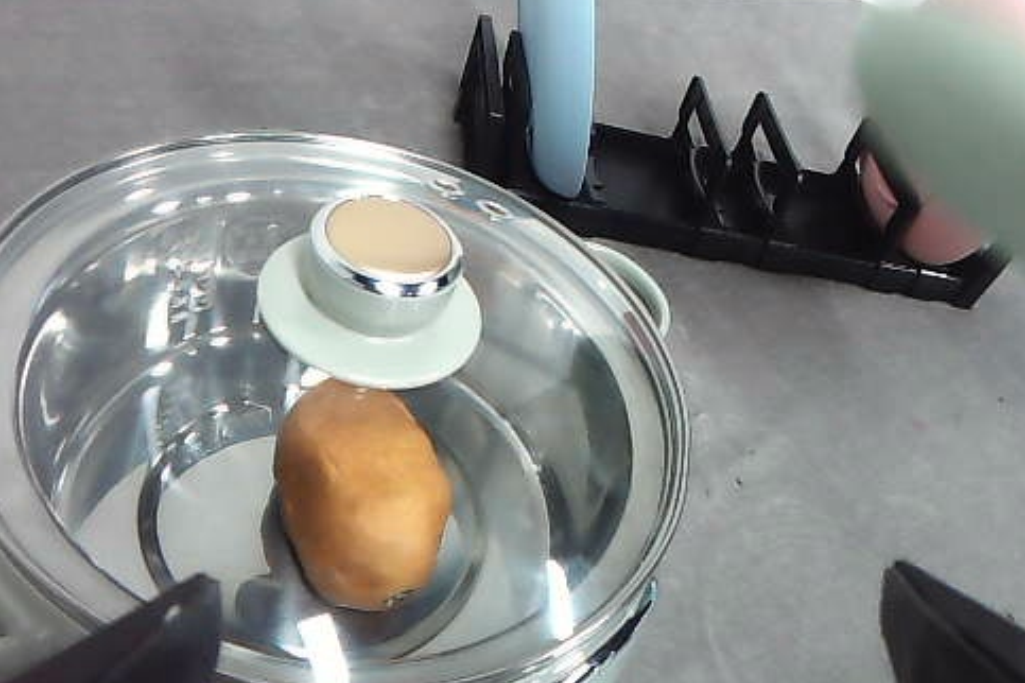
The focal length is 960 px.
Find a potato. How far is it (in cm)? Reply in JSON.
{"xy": [361, 480], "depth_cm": 34.2}
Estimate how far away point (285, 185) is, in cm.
39.0
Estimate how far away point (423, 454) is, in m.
0.361
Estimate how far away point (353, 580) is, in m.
0.342
